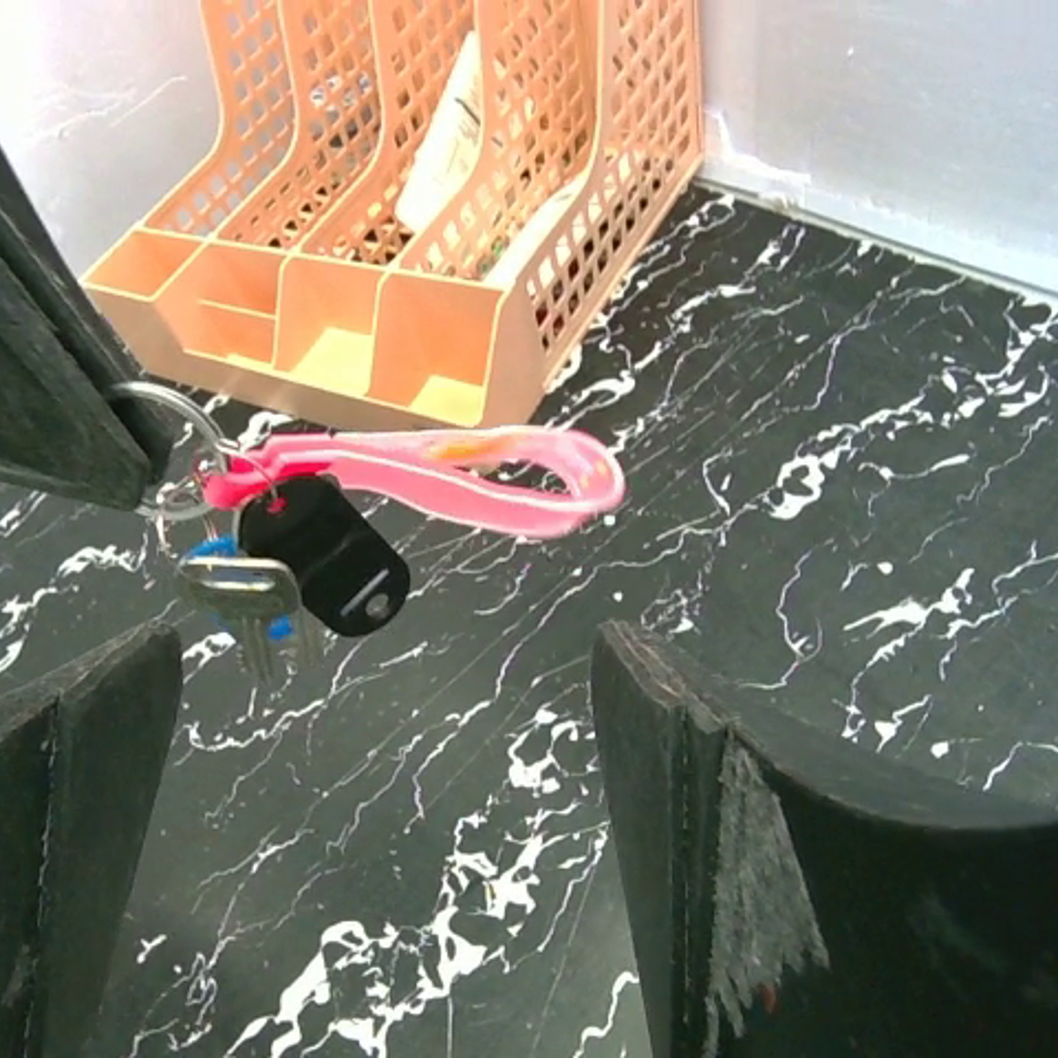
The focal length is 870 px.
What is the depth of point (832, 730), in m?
0.373
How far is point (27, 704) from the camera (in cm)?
10.0
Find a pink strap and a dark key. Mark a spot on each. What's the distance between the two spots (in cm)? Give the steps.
Pink strap: at (413, 468), depth ≈ 18.2 cm
Dark key: at (353, 578), depth ≈ 17.8 cm
Offset in the image plane ≈ 2.6 cm
Depth offset = 18.2 − 17.8 = 0.4 cm
Distance = √(offset in the image plane² + depth offset²) = √(2.6² + 0.4²) = 2.6 cm
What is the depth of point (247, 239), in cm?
61.8
